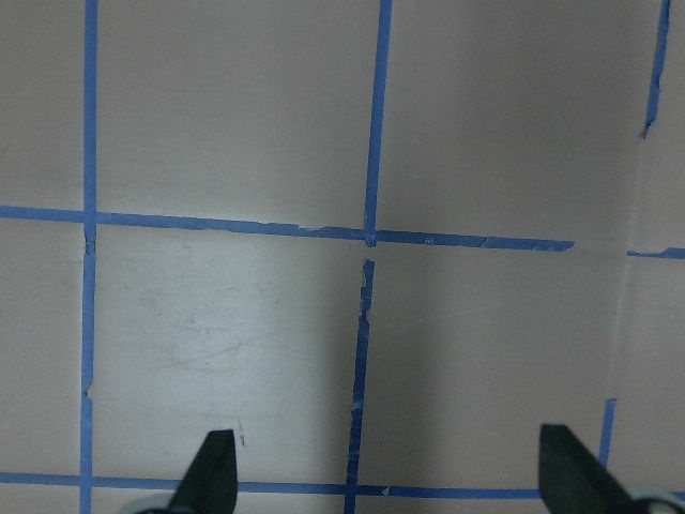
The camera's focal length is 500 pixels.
Query: How far would I have to move to get from the spot at column 517, row 177 to the spot at column 56, row 212 in a straight line? (Unit: inches) Tell me briefly.
Result: Somewhere around 16 inches.
Query: How far would I have to move to get from the spot at column 214, row 281 to the spot at column 583, row 186 in a straight line? (Unit: inches) Tell me briefly.
Result: Somewhere around 13 inches.
Query: How far would I have to move to get from the spot at column 11, row 208 to the spot at column 439, row 71 in a straight line? (Unit: inches) Tell me briefly.
Result: Somewhere around 15 inches.
